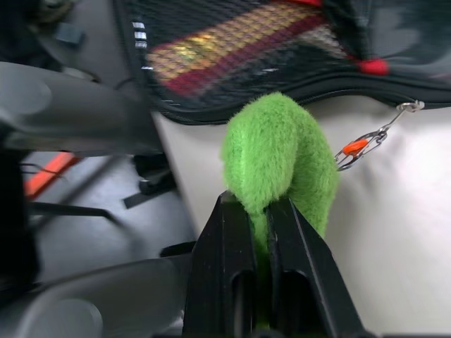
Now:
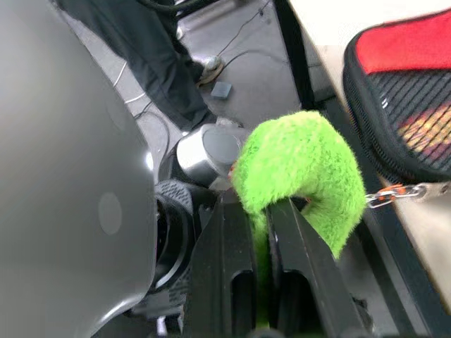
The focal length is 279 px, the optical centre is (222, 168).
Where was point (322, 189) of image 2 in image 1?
moved
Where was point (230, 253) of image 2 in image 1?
on the gripper
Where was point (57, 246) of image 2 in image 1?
out of view
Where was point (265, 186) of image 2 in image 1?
moved
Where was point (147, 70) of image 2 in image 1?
out of view
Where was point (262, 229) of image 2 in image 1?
moved
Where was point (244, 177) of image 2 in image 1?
moved
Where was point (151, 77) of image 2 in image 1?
out of view
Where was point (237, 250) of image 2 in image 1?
on the gripper
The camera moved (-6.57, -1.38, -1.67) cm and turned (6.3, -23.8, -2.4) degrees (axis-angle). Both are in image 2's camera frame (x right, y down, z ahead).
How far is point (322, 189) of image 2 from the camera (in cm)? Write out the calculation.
Match in image 1: it moved, so can't triangulate
Depth ≈ 8.9 cm
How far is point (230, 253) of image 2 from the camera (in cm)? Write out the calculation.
Match in image 1: it moves with the camera, so can't triangulate
Depth ≈ 6.3 cm
